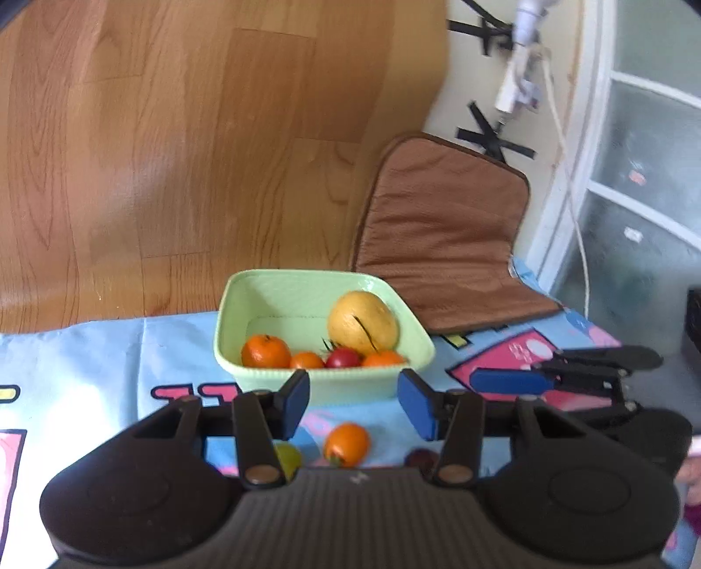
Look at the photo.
Prompt: does the camera sit more than 100 mm from the point at (214, 155)
Response: yes

Prompt: How far is the point at (220, 453) from the point at (520, 86) in mm?
Response: 561 mm

Prompt: What's the z-distance of the point at (338, 283) from the camera in mm?
Response: 368 mm

Prompt: Who's farther from the camera here, the point at (183, 127) or the point at (520, 86)?
Response: the point at (520, 86)

Prompt: how far away is the point at (265, 212) from the camera in this shot
Use mm.
Response: 373 mm

Prompt: How far from the camera would you say the point at (138, 306) is in mm?
Response: 316 mm

Prompt: Distance, the point at (183, 127) to the point at (338, 283) in mm?
Response: 245 mm

Prompt: Depth to the point at (220, 453), please. Use mm.
Response: 192 mm

